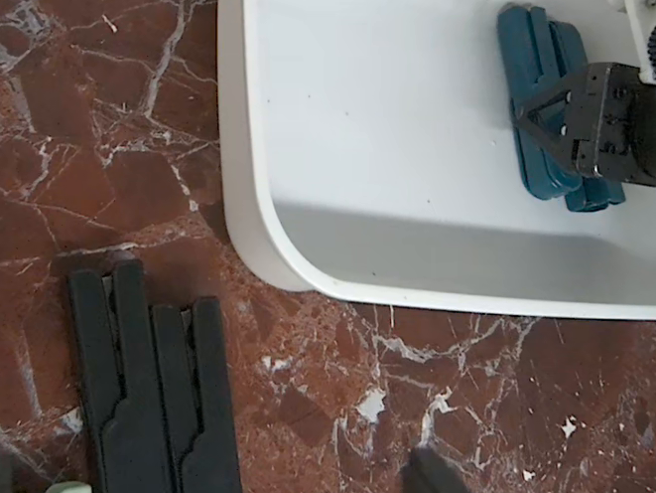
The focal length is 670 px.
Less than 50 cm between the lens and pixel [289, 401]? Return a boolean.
True

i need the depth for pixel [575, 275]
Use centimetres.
52.5 cm

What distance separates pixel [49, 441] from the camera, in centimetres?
31.2 cm

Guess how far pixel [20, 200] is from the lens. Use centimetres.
31.9 cm

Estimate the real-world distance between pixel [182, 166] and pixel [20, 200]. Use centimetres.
9.3 cm

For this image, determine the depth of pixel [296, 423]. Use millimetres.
388 mm

